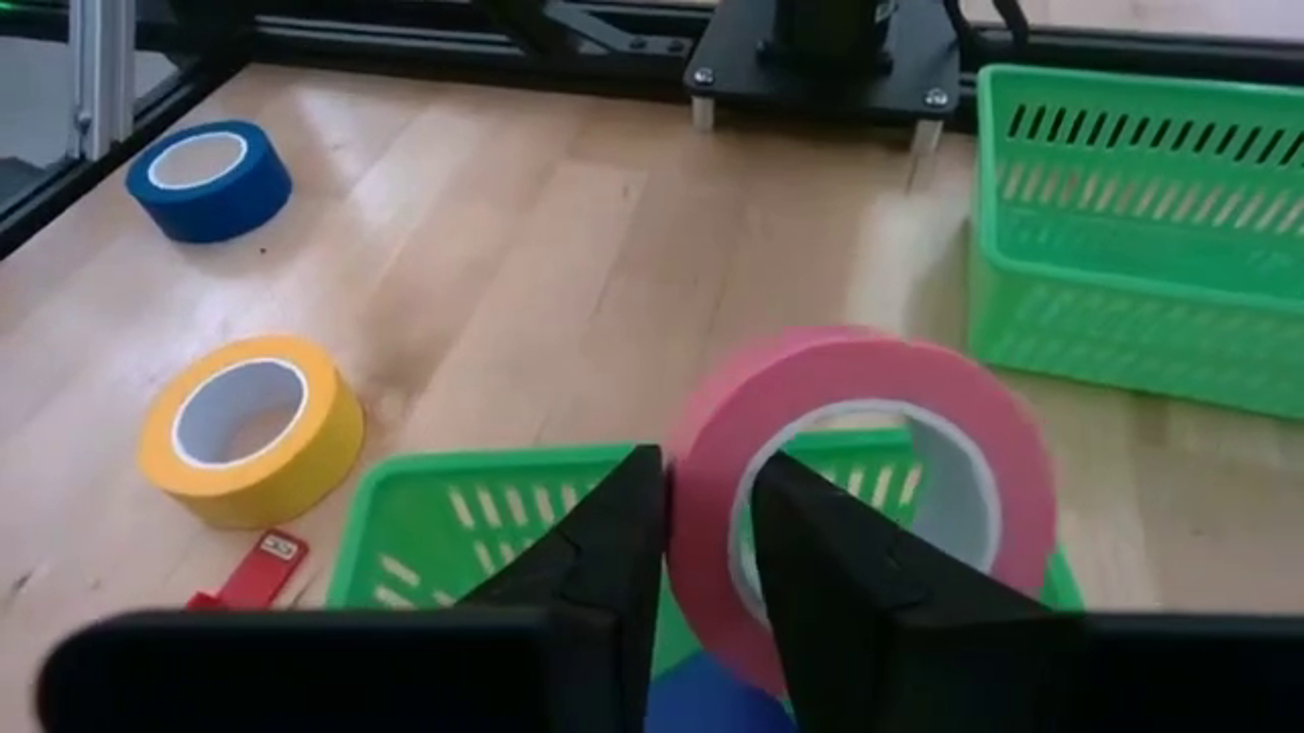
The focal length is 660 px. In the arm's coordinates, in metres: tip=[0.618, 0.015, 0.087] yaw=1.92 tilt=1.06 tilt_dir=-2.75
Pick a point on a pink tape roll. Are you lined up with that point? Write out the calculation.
Pink tape roll: at (822, 373)
Going straight down, the gripper lands at: (713, 479)
Gap right in the picture ≈ 0.017 m
Gap up in the picture ≈ 0.008 m
Picture right, in the arm's axes = (cos(yaw), sin(yaw)) = (cos(1.92), sin(1.92)) = (-0.342, 0.940)
Picture up, in the arm's axes = (-sin(yaw), cos(yaw)) = (-0.940, -0.342)
Move = gap right · picture right + gap up · picture up = 0.017 · (-0.342, 0.940) + 0.008 · (-0.940, -0.342) = (-0.013, 0.013) m
Goal = tip + move = (0.618, 0.015) + (-0.013, 0.013) = (0.605, 0.028) m
Length of the move = √((-0.013)² + 0.013²) = 0.018 m
Lined up (within 0.02 m)? 0.018 < 0.02, so yes
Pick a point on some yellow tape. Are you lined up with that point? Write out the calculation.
Yellow tape: at (265, 375)
Going straight down, the gripper lands at: (713, 479)
Gap right in the picture ≈ -0.148 m
Gap up in the picture ≈ 0.086 m
Picture right, in the arm's axes = (cos(yaw), sin(yaw)) = (cos(1.92), sin(1.92)) = (-0.342, 0.940)
Picture up, in the arm's axes = (-sin(yaw), cos(yaw)) = (-0.940, -0.342)
Move = gap right · picture right + gap up · picture up = -0.148 · (-0.342, 0.940) + 0.086 · (-0.940, -0.342) = (-0.030, -0.169) m
Goal = tip + move = (0.618, 0.015) + (-0.030, -0.169) = (0.588, -0.154) m
Length of the move = √((-0.030)² + (-0.169)²) = 0.172 m
Lined up (within 0.02 m)? 0.172 ≥ 0.02, so no
